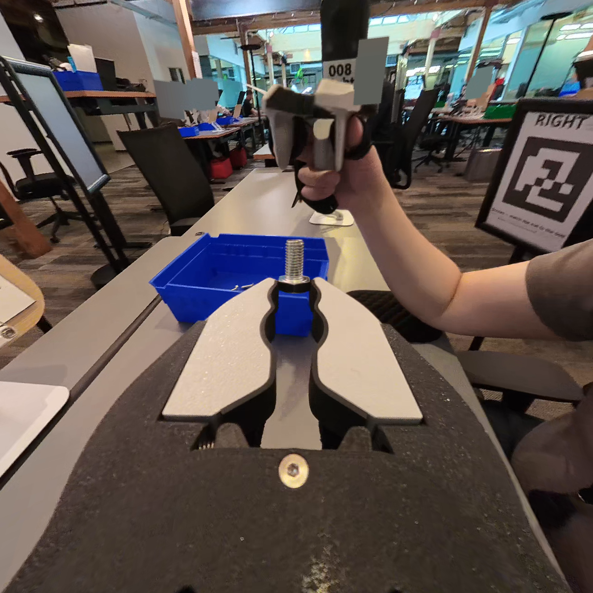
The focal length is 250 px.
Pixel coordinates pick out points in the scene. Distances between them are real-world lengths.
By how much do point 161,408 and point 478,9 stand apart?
8299 mm

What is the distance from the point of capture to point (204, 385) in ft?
0.230

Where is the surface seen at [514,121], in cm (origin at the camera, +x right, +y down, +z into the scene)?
(51.5, -41.4, 58.9)

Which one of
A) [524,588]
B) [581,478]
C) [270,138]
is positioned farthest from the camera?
[581,478]

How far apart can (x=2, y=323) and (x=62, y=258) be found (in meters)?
2.749

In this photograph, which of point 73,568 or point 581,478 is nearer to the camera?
point 73,568

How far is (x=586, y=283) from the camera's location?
0.864ft

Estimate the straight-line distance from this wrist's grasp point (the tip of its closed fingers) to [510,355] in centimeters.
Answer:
60.6

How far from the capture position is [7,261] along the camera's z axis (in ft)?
1.048

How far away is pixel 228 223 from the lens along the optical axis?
0.987 metres

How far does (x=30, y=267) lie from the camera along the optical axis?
221.4cm

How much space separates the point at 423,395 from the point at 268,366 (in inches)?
1.77

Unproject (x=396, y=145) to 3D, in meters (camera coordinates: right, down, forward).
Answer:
(0.758, -1.139, 1.883)

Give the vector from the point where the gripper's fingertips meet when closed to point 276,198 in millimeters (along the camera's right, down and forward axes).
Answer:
(-97, -472, 1077)

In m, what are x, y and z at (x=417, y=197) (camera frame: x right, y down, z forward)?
(1.538, -1.259, 3.173)

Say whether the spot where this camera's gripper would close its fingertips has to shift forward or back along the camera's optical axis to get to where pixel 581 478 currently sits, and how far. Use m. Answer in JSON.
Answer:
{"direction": "forward", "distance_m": 0.119}

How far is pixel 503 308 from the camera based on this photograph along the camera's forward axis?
34.0cm

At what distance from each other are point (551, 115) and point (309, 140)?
620 mm

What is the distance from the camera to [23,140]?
12.287 ft

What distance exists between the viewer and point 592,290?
0.854ft

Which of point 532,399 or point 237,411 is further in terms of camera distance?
point 532,399

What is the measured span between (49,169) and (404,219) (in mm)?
5761

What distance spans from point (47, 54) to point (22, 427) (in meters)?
8.054

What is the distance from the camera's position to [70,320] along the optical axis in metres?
0.516

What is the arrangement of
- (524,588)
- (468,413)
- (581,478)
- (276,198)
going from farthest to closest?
(276,198), (581,478), (468,413), (524,588)

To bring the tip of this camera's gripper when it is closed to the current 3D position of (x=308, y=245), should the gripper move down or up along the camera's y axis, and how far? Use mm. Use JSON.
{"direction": "up", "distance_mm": 107}

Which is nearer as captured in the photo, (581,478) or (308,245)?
(581,478)
